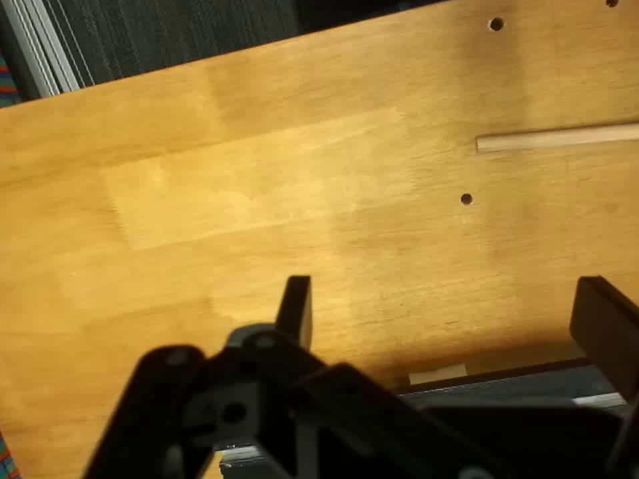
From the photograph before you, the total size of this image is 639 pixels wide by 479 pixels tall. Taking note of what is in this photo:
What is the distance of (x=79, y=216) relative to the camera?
462 mm

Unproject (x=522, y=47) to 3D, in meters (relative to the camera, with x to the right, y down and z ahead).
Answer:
(0.152, -0.145, 0.358)

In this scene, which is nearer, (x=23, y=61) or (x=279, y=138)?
(x=279, y=138)

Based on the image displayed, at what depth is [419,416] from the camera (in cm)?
8.2

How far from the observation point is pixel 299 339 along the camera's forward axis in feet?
0.415

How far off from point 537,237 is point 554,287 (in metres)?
0.047

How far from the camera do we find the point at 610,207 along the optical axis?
378 millimetres

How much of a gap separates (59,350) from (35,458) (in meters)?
0.142

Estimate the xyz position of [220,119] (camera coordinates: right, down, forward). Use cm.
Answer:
(-8.2, -10.0, 41.5)

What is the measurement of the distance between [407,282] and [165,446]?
356 millimetres

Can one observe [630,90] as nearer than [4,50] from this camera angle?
Yes

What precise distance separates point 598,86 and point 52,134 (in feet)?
1.481

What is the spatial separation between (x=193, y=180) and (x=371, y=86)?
173 mm

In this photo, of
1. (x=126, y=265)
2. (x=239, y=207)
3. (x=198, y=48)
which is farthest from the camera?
(x=198, y=48)

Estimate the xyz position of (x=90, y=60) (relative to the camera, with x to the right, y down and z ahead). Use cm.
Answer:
(-52.8, -41.6, 117.5)

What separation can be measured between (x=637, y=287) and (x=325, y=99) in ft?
0.994

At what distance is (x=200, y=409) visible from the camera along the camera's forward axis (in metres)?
0.107

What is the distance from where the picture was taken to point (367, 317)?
1.446 feet

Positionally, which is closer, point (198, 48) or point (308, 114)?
point (308, 114)

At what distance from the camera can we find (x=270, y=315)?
0.456m

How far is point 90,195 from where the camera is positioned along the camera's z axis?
0.454 metres

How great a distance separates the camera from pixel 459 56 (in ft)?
1.208

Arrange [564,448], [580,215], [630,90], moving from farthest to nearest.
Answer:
[580,215] → [630,90] → [564,448]
